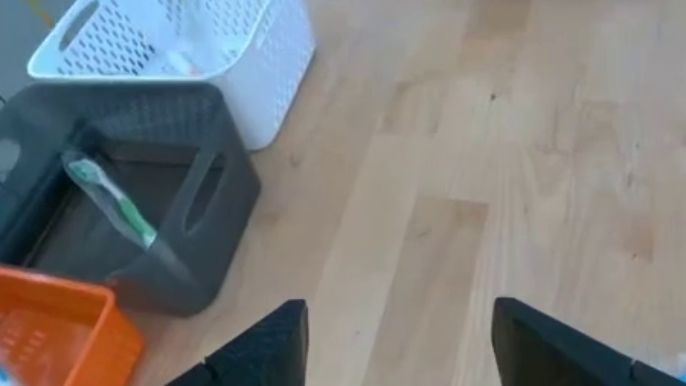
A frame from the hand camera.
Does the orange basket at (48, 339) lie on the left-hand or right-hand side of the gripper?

Left

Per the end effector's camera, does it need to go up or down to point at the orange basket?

Down

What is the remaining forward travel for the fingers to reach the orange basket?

189 mm

